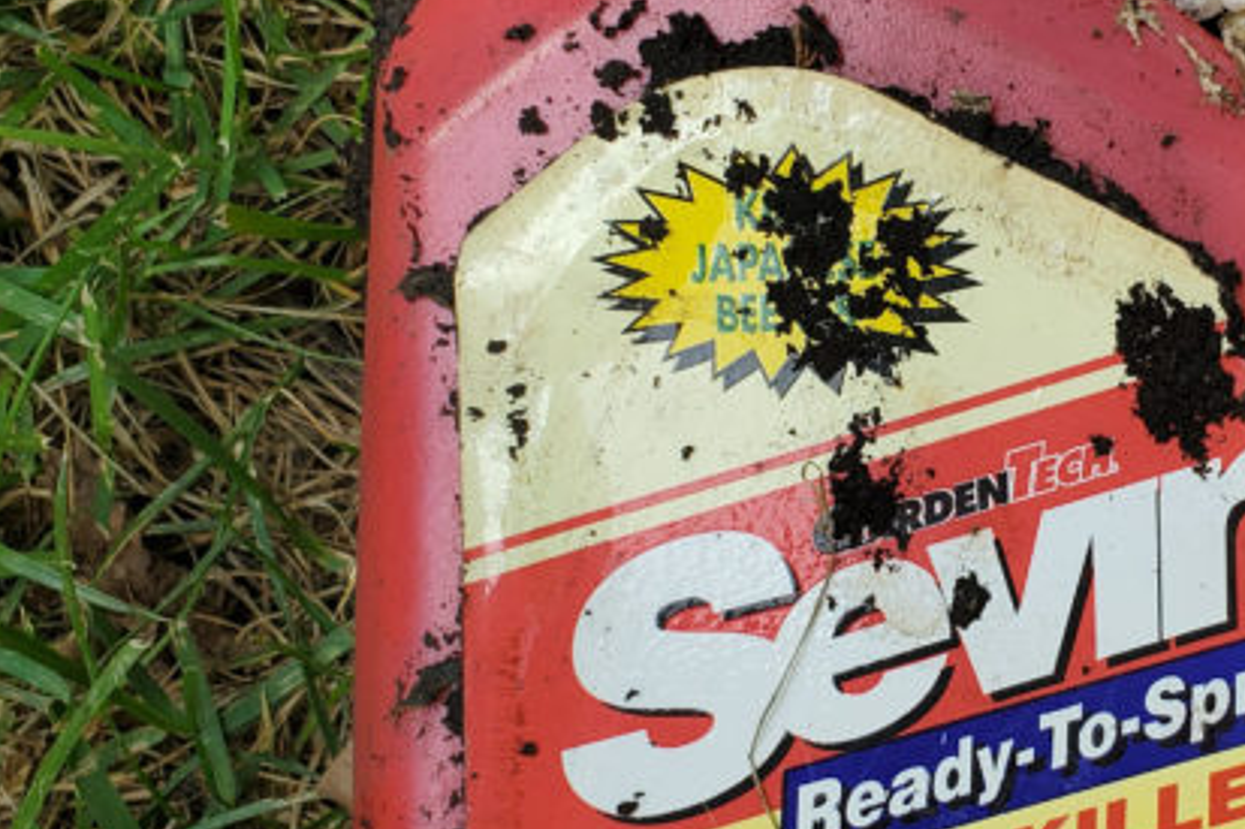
- length the yellow starburst badge please
- 3.5 cm.
- depth of the yellow starburst badge
- 29.2 cm.
